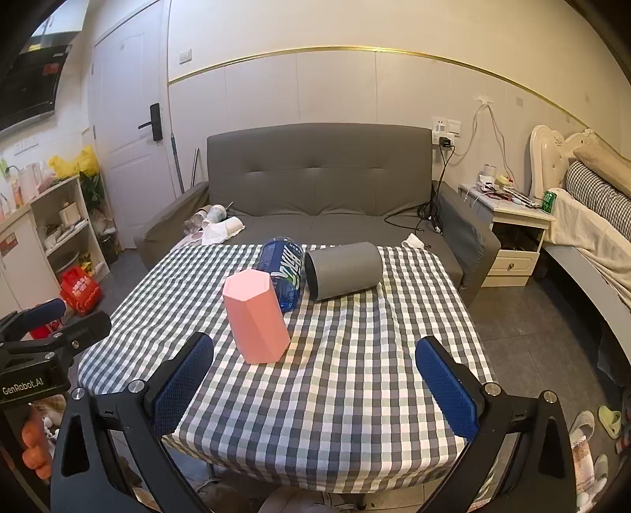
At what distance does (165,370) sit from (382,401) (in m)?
0.218

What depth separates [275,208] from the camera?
120.4 centimetres

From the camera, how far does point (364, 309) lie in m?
0.338

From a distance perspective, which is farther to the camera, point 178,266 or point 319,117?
point 319,117

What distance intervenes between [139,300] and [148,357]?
0.151 m

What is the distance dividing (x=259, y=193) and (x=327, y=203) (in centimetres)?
35.5

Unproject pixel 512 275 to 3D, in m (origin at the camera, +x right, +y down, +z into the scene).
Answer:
(1.103, 0.055, 1.038)

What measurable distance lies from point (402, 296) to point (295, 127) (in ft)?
3.406

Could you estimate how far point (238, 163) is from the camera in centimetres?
114.7

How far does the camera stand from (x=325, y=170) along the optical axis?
1113 mm

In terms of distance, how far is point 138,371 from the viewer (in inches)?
9.29

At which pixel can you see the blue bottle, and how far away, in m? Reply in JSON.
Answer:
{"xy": [284, 272], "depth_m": 0.308}

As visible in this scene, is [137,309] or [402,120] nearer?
[137,309]

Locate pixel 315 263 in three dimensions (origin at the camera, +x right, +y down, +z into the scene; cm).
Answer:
(0.0, -0.3, 32.2)

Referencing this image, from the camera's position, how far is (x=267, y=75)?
3.174 ft

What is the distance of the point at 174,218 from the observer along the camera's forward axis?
3.234 ft

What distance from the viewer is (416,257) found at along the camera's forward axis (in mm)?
445
